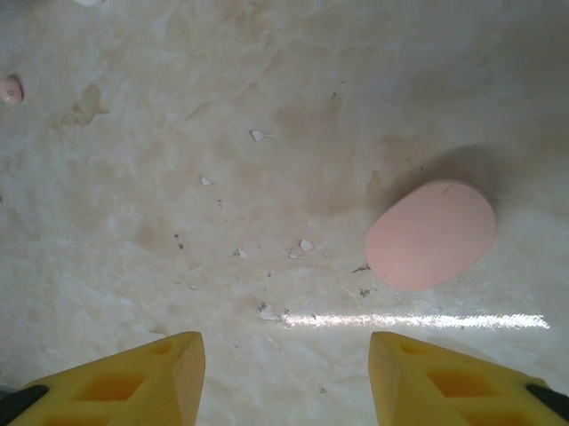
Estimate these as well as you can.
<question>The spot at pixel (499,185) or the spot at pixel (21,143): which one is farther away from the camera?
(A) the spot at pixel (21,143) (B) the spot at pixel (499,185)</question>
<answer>(A) the spot at pixel (21,143)</answer>
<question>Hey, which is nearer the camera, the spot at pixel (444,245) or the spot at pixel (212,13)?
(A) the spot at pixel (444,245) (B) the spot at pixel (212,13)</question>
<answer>(A) the spot at pixel (444,245)</answer>
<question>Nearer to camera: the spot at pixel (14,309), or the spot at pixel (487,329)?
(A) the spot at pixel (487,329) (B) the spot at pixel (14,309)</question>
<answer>(A) the spot at pixel (487,329)</answer>
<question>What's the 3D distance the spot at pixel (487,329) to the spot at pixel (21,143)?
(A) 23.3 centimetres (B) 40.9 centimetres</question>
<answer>(B) 40.9 centimetres</answer>
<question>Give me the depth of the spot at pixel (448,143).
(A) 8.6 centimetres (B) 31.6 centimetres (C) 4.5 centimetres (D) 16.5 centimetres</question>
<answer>(D) 16.5 centimetres</answer>
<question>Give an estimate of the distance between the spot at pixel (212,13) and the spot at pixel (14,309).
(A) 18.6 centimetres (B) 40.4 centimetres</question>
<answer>(B) 40.4 centimetres</answer>
